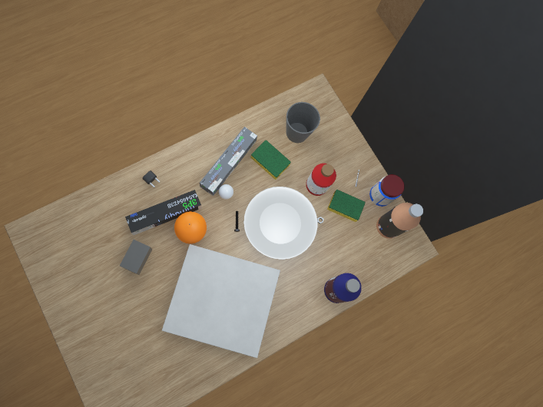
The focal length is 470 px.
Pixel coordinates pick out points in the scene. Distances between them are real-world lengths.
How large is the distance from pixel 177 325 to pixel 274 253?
304 mm

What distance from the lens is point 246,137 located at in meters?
1.27

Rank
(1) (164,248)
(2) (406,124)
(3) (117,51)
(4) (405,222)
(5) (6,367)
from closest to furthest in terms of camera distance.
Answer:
(4) (405,222)
(1) (164,248)
(2) (406,124)
(5) (6,367)
(3) (117,51)

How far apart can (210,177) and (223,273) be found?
254mm

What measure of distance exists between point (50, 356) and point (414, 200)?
1.62m

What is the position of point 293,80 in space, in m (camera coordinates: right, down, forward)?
(0.112, -0.619, 2.345)

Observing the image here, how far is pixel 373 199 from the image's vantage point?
1.29 metres

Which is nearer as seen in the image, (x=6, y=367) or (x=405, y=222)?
(x=405, y=222)

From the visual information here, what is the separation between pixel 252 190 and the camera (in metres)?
1.28

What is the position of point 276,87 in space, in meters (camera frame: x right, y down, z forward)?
(0.023, -0.579, 2.325)

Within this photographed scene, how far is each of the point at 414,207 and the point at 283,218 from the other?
34.1cm

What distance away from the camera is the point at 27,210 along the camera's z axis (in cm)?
204.8

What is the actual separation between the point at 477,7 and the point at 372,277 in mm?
733

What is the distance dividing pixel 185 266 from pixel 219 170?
26.7 centimetres

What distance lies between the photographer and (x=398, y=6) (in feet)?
7.60

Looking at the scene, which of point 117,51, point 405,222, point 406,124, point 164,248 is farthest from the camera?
point 117,51

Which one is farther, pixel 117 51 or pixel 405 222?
pixel 117 51

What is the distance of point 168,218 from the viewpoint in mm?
1202

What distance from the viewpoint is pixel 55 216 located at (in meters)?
1.21

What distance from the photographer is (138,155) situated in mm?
2163

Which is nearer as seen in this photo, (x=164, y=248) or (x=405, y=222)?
(x=405, y=222)

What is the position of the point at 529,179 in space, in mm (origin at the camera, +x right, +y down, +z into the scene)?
(707, -66, 1302)

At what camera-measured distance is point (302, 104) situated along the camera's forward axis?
125.5cm
